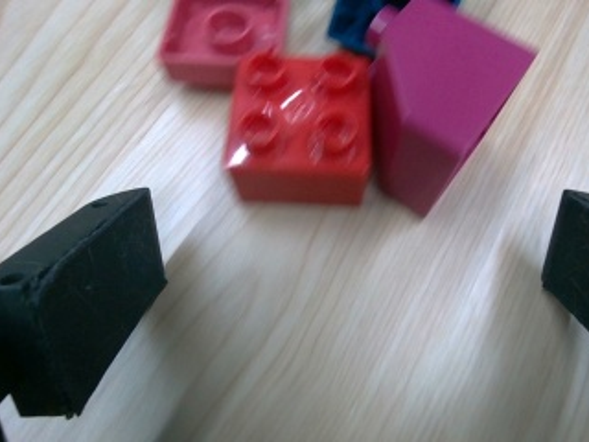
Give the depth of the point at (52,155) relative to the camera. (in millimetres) About 115 mm from the camera.
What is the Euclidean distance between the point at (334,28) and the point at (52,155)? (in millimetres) Best guess: 86 mm.
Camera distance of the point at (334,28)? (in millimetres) Around 114 mm.
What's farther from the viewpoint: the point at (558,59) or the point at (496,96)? It's the point at (558,59).
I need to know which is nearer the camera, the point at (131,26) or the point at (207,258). The point at (207,258), by the look of it.
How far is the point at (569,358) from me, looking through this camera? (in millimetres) Roughly 86 mm.
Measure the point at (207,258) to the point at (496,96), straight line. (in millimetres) I get 74 mm.
